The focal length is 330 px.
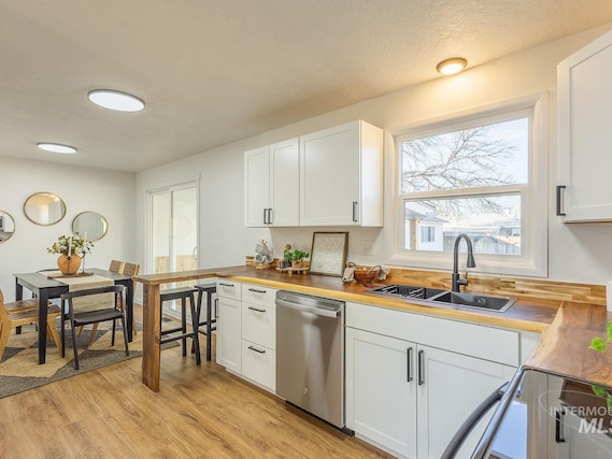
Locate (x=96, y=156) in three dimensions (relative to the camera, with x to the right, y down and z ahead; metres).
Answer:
(-2.96, -1.03, 4.68)

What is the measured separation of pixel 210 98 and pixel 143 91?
0.49 meters

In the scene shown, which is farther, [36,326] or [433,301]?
[36,326]

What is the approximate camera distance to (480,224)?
2.21m

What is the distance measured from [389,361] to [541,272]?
41.1 inches

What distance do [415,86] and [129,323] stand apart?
12.9 ft

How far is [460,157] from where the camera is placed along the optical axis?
2298 mm

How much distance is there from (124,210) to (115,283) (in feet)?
7.95

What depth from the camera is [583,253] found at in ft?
5.86

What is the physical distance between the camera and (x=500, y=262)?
2.08 metres

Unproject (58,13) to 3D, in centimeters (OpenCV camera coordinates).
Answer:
(-123, -107, 165)

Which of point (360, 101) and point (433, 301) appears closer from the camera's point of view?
point (433, 301)

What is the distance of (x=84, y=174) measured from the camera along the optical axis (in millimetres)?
5370

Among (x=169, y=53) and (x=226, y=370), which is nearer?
(x=169, y=53)

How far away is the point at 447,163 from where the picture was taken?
236 cm

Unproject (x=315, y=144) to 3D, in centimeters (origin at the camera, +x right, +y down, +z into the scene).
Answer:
(8, -70, 271)

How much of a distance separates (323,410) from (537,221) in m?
1.78

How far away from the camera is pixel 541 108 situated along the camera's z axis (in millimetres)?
1887

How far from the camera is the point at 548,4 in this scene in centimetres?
157

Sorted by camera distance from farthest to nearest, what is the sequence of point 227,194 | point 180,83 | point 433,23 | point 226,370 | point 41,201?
point 41,201 > point 227,194 > point 226,370 > point 180,83 > point 433,23

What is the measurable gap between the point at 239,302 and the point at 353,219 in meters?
1.22

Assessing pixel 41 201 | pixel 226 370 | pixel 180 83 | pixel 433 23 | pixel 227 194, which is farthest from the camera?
pixel 41 201

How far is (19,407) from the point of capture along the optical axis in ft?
8.07
